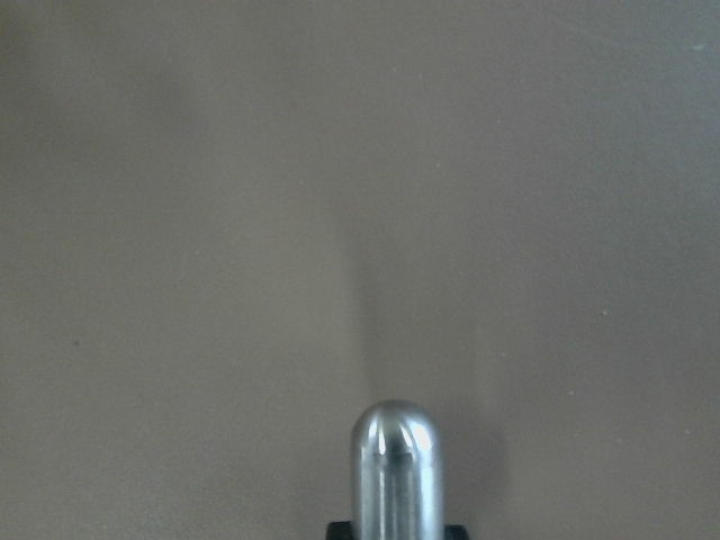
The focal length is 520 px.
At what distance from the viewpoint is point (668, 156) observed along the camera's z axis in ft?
0.526

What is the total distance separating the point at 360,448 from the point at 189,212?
0.292ft

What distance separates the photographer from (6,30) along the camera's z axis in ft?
0.536

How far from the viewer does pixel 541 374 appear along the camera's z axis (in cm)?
16.5

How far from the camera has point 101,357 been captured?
0.551 ft

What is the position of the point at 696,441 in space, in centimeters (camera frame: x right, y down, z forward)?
(10.7, 5.3, 16.5)

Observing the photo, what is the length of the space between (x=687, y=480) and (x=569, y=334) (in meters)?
0.061

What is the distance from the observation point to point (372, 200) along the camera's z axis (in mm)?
163

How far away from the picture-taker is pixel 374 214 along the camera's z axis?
0.536 feet

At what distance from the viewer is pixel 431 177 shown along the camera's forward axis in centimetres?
16.3

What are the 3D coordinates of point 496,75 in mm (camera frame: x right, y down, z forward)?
(42, -60, 160)

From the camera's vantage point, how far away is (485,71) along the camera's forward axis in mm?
160

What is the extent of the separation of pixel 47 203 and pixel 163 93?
0.051 m

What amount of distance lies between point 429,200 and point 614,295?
65mm

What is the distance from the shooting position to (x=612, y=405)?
16.5 cm

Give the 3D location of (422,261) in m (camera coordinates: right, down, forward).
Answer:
(0.019, -0.004, 0.164)

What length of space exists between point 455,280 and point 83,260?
11.8 cm

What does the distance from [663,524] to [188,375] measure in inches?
6.28
